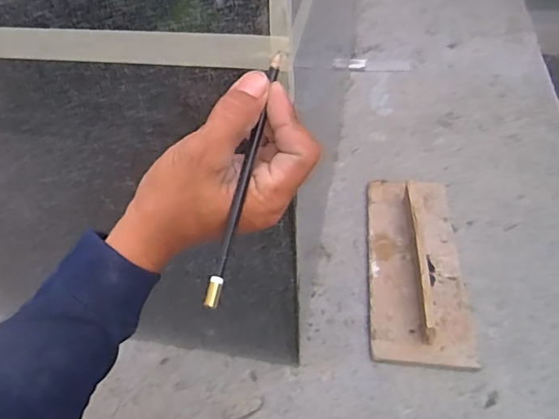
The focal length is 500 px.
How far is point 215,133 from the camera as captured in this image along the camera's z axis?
300 millimetres

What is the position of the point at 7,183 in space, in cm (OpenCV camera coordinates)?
(-27.2, -2.6, 48.9)

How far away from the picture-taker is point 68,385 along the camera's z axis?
1.032 ft

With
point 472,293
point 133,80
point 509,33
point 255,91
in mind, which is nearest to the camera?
point 255,91

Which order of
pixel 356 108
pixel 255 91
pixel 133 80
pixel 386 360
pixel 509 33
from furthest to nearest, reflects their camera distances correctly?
pixel 509 33
pixel 356 108
pixel 386 360
pixel 133 80
pixel 255 91

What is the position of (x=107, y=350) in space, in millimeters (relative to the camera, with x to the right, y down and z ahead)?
(-116, 95, 330)

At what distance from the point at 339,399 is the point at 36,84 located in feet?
1.566

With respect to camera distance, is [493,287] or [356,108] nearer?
[493,287]

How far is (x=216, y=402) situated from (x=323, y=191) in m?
0.400

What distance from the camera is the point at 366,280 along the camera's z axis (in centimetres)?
72.9

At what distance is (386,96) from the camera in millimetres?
1062

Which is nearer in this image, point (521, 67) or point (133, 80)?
point (133, 80)

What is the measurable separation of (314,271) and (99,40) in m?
0.481

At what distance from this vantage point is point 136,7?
0.329 m

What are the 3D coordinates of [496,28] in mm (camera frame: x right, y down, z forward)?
(525, -440, 1258)

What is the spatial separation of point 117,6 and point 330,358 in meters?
0.488

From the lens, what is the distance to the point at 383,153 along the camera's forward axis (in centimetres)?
93.6

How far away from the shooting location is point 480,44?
1.201 m

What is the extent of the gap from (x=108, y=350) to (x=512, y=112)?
93.0cm

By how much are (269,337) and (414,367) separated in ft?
0.622

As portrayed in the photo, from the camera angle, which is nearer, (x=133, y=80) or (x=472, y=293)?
(x=133, y=80)

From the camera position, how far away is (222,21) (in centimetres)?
32.6

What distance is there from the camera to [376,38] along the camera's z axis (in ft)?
4.016
